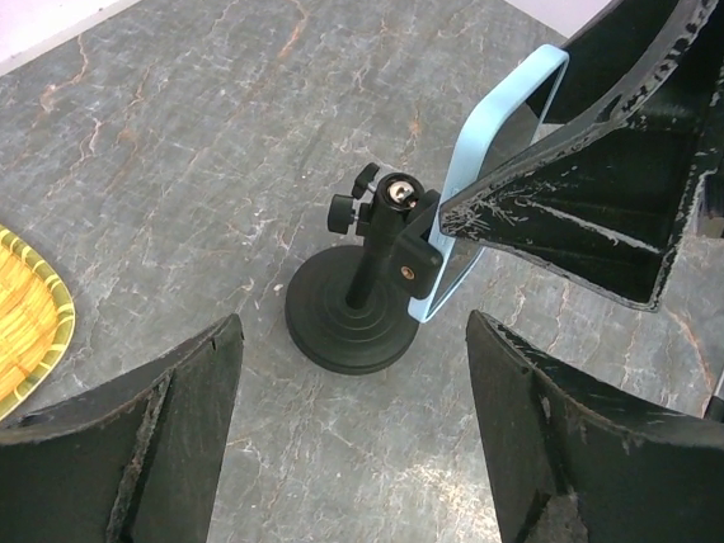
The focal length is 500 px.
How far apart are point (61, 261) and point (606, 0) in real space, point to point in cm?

66.7

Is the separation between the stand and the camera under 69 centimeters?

Yes.

